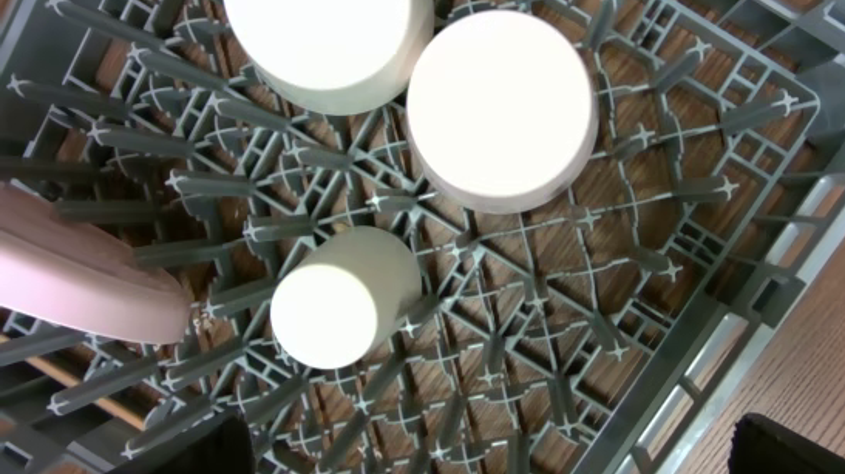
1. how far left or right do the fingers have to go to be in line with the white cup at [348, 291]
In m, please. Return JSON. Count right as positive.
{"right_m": -0.074}
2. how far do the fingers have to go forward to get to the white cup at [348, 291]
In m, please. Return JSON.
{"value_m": 0.154}
